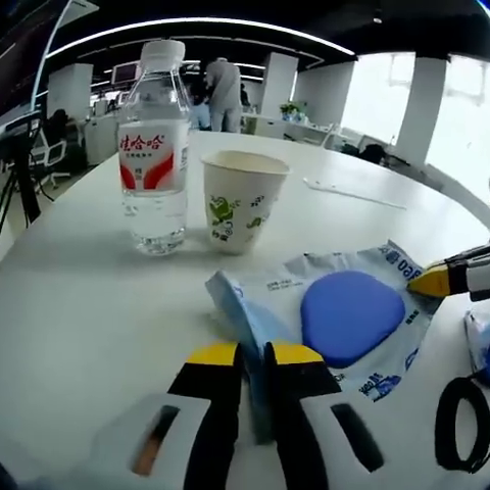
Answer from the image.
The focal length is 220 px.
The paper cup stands 8.2cm high.
